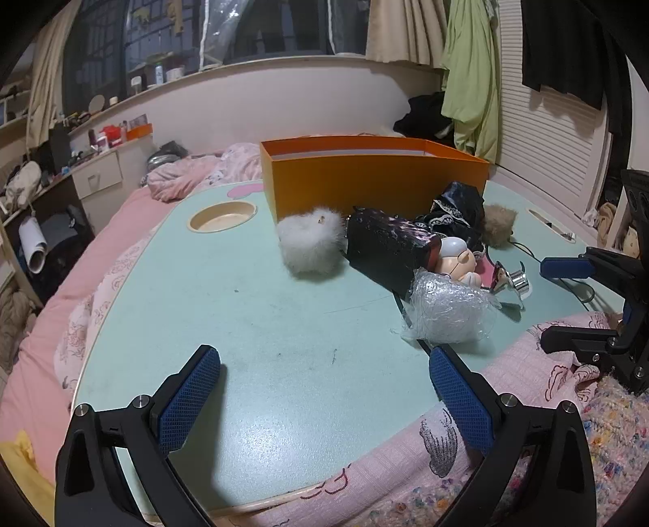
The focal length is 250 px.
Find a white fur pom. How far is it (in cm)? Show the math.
Location: (309, 238)
Edge pixels: (280, 248), (343, 237)
Apparent size = √((343 - 280)² + (248 - 237)²) = 64 px
Real size ≈ 4.6 cm
Distance from the camera = focal length · real size / apparent size = 250 · 4.6 / 64 = 18.0 cm
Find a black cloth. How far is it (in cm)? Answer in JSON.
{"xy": [424, 121], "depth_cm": 118.4}
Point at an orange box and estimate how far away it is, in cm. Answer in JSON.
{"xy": [339, 172], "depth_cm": 19.0}
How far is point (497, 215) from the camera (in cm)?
20.4
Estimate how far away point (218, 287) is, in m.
0.170
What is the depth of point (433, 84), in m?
1.204
